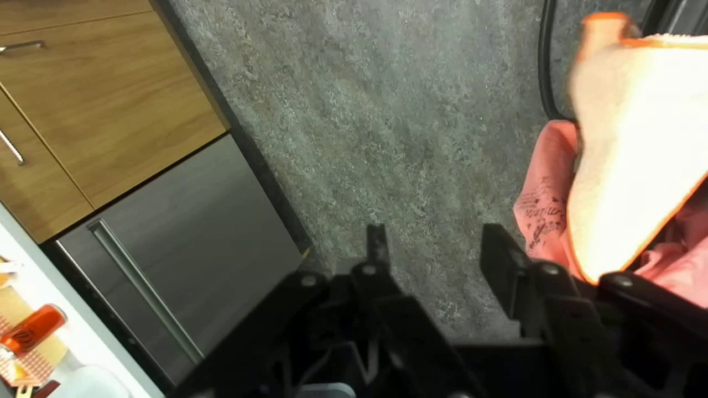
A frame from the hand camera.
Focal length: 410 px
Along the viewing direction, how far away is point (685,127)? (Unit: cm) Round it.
approximately 30 centimeters
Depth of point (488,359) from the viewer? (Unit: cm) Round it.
approximately 9 centimeters
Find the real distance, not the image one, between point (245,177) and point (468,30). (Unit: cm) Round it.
approximately 96 centimeters
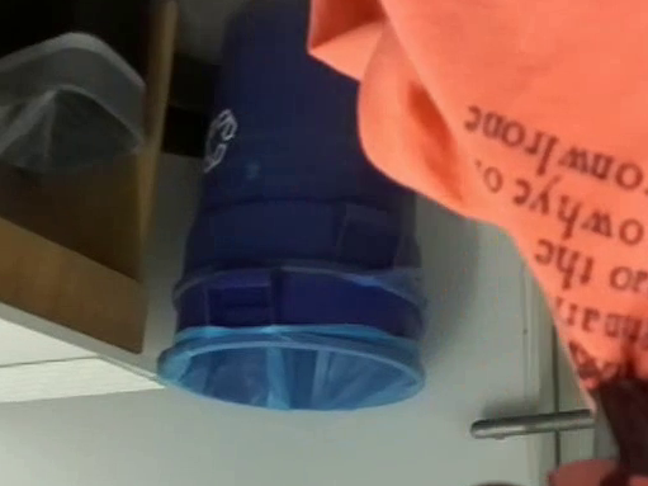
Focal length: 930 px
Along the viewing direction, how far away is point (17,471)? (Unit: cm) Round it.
approximately 223 centimeters
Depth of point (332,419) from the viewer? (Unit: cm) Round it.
approximately 229 centimeters
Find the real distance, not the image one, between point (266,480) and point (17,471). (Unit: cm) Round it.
approximately 57 centimeters
